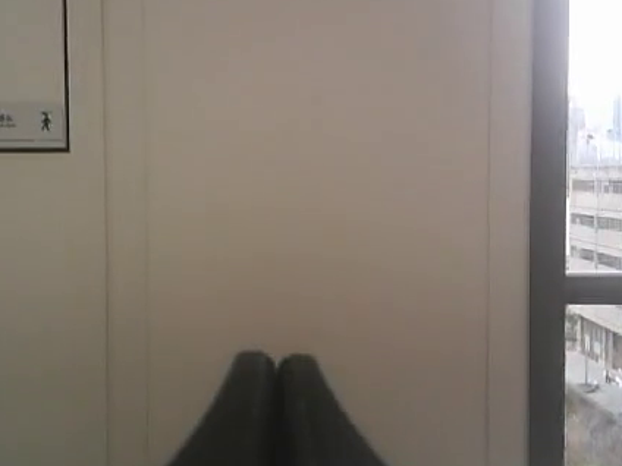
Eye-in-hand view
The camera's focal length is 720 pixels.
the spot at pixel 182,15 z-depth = 754 millimetres
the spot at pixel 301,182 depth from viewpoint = 772 millimetres
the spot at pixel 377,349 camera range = 792 millimetres
